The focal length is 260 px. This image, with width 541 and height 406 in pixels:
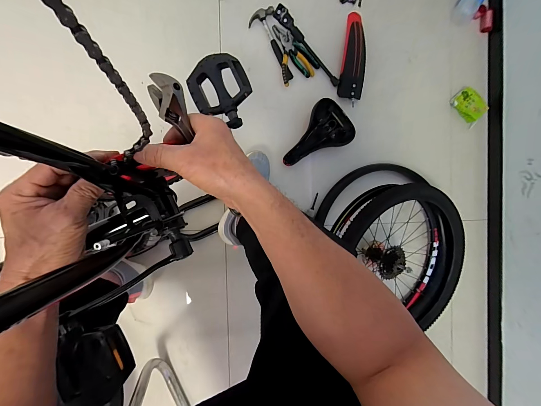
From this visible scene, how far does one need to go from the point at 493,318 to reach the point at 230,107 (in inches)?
43.54

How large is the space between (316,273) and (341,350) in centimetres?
7.5

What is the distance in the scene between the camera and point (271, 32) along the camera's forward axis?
31.96 inches

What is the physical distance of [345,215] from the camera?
0.717m

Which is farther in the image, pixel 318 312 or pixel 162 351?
pixel 162 351

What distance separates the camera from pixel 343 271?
0.855ft

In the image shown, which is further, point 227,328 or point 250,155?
point 227,328

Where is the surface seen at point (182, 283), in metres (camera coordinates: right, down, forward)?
(-0.280, 0.255, 0.830)

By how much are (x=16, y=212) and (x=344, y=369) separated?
0.344 m

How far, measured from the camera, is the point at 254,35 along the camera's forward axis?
31.89 inches

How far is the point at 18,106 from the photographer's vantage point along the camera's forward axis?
76.9cm

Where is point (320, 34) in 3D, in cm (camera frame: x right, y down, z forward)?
(16.4, -55.1, 85.2)

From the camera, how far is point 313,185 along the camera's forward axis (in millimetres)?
858

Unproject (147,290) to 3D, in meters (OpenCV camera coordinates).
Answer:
(-0.340, 0.242, 0.721)

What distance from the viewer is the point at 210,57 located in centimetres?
40.7

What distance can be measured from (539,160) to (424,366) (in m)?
0.851

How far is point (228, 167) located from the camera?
0.261 m

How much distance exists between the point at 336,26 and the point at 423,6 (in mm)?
272

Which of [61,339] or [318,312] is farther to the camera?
[61,339]

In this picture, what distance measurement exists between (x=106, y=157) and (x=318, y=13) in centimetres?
85.6

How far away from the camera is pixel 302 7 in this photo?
831 mm

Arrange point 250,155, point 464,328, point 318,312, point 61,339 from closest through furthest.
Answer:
point 318,312 < point 61,339 < point 250,155 < point 464,328

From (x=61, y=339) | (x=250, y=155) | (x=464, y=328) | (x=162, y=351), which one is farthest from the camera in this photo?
(x=464, y=328)
